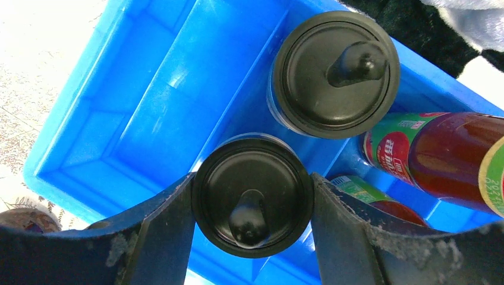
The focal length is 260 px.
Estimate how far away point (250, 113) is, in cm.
23.6
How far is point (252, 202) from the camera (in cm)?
10.5
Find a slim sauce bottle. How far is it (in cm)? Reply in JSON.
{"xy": [438, 149], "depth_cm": 13.4}
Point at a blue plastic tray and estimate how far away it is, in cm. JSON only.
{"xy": [163, 93], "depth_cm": 23.7}
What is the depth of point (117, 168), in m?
0.23
